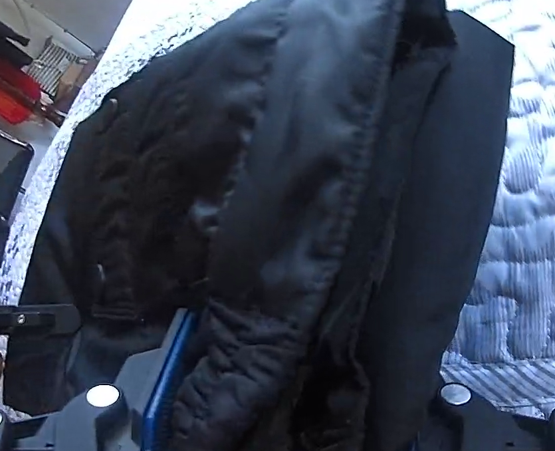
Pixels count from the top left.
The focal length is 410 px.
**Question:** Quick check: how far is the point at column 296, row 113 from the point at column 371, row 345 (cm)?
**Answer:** 5.4 cm

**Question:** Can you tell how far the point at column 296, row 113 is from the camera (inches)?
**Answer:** 3.5 in

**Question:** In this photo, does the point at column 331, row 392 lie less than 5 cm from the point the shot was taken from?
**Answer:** No

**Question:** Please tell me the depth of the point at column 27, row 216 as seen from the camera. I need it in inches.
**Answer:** 26.8 in

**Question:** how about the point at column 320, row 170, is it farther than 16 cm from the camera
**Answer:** No

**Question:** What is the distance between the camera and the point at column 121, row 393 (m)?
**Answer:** 0.081 m

